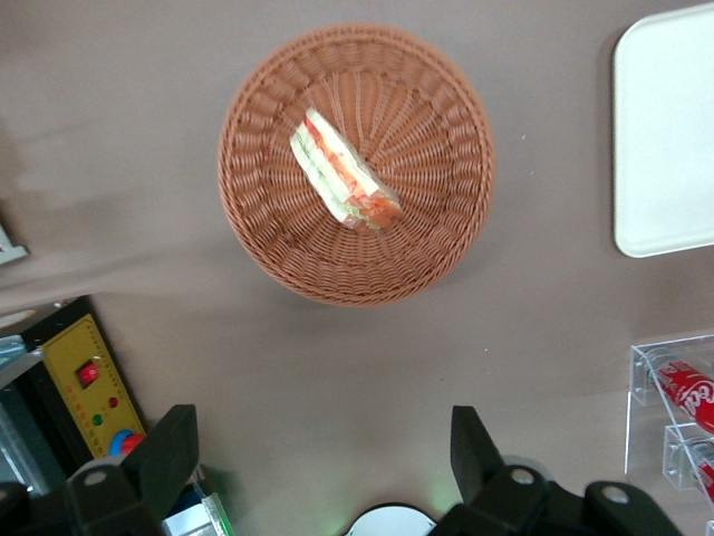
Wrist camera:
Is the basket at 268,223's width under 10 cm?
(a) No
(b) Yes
a
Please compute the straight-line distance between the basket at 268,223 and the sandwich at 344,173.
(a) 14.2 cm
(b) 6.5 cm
a
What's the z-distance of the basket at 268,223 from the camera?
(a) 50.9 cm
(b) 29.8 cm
a
